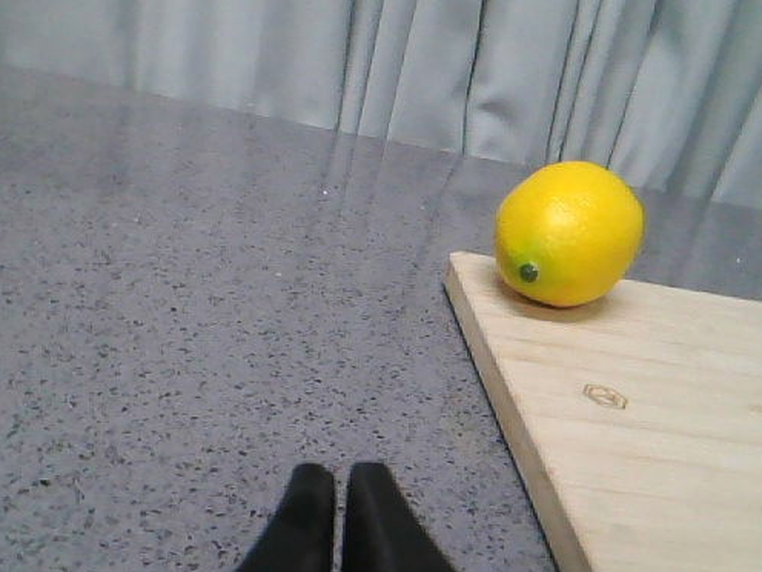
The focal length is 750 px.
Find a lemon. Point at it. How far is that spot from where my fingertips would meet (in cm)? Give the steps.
Where the fingertips would meet: at (341, 516), depth ≈ 11.6 cm
Lemon: at (569, 225), depth ≈ 33.5 cm
Forward = object depth - fingertip depth = 33.5 - 11.6 = 21.9 cm
Right of the fingertips ≈ 10.0 cm
Down from the fingertips ≈ -6.6 cm
Straight-line distance = sqrt(forward^2 + right^2 + down^2) = sqrt(21.9^2 + 10.0^2 + (-6.6)^2) = 25.0 cm
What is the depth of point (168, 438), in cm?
25.0
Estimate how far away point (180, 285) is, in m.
0.357
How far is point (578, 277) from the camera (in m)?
0.338
